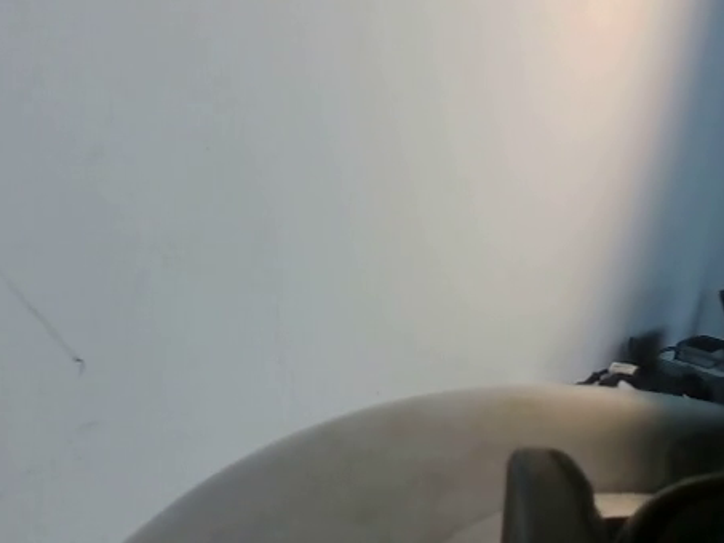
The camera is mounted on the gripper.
Measured from the camera, the spot at pixel (318, 26) is 60.3 centimetres away.
The spot at pixel (251, 104) has a depth from the camera of 57.8 centimetres.
The estimated depth of the spot at pixel (104, 524) from the camera is 60.7 centimetres.
In terms of distance to the camera, between the spot at pixel (280, 222) and the spot at pixel (55, 411) the larger belongs to the spot at pixel (280, 222).
The distance between the lens and the spot at pixel (299, 165) is 62.8 centimetres.
Measured from the camera, the spot at pixel (146, 265) is 55.9 centimetres away.
